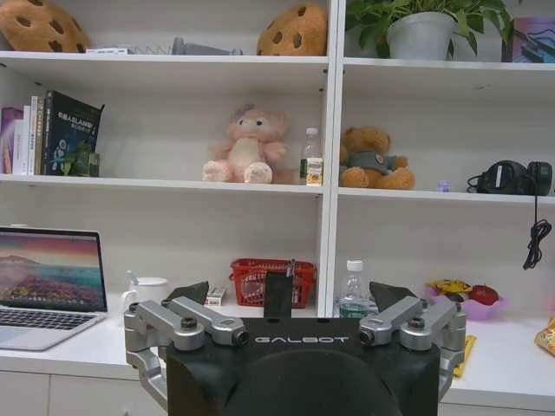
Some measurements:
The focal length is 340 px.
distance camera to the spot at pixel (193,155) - 115.5 cm
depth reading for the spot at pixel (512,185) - 88.8 cm
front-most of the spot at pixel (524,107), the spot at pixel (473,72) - the spot at pixel (473,72)
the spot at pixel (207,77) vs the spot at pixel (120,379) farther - the spot at pixel (207,77)
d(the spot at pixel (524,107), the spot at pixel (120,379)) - 134.9 cm
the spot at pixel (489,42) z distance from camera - 109.0 cm
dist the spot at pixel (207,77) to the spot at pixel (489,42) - 91.4 cm
